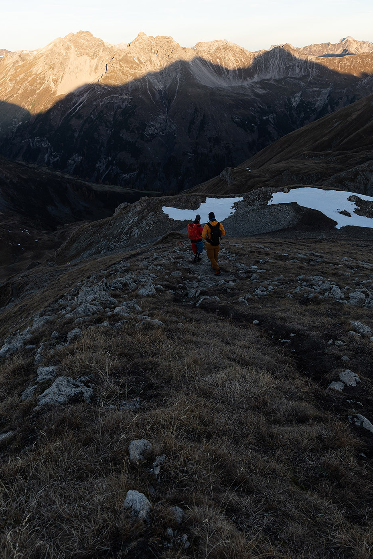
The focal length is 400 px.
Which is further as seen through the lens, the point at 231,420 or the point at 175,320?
the point at 175,320

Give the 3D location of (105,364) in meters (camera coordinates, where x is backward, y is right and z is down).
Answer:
(-8.64, -1.58, 1.60)

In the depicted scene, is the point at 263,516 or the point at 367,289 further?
the point at 367,289

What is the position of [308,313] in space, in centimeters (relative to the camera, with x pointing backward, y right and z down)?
(-1357, 405, 107)

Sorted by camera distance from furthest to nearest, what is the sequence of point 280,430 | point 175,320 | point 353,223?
point 353,223
point 175,320
point 280,430

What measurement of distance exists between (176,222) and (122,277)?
28.5 m

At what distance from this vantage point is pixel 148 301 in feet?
46.3

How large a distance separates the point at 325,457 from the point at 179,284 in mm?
11523

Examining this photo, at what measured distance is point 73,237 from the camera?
6562 cm

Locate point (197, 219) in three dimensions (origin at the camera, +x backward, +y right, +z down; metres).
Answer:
(-20.97, 0.57, -3.22)

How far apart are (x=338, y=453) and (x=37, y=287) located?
34861mm

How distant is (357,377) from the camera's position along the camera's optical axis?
9363mm

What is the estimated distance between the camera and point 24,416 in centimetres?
745

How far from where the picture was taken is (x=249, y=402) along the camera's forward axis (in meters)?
7.68

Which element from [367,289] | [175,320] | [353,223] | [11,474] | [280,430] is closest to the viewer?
[11,474]

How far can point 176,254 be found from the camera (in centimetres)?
2452

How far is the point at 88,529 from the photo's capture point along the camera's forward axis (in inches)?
184

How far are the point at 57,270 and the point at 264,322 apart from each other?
33.6m

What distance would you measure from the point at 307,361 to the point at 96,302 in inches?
266

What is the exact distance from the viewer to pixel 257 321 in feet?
43.3

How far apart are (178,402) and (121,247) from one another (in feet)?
135

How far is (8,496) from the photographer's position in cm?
529

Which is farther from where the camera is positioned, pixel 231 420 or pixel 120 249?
pixel 120 249
